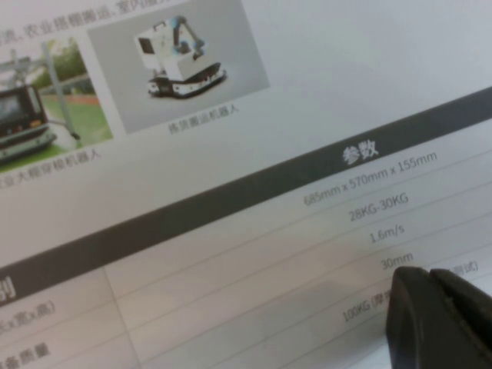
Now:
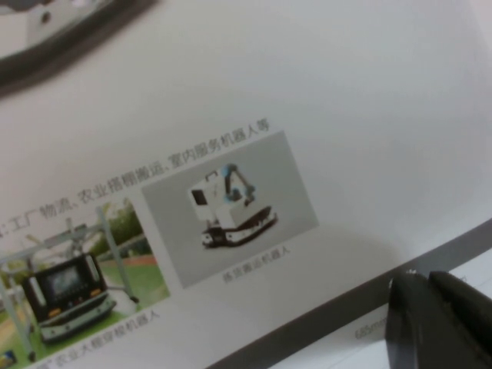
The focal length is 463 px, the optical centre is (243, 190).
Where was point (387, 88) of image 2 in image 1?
out of view
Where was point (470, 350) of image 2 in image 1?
on the gripper
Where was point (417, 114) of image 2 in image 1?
out of view
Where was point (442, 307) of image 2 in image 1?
on the gripper
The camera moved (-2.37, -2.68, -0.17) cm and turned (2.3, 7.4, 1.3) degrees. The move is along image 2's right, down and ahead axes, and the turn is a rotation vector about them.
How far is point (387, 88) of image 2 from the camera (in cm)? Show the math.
Same point in image 1: out of view, so can't triangulate
Depth by eye ≈ 12.0 cm
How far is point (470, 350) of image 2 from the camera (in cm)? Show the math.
Same point in image 1: it moves with the camera, so can't triangulate
Depth by eye ≈ 7.7 cm
